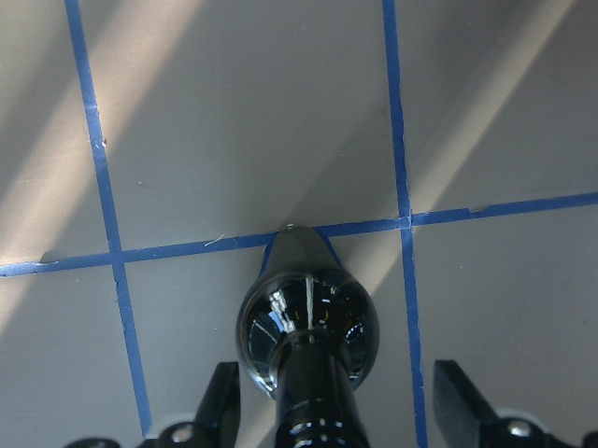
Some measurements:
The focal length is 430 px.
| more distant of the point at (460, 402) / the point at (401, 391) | point at (401, 391) |
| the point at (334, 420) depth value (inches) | 5 |
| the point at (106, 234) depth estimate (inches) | 14 |
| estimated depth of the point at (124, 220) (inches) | 14 |
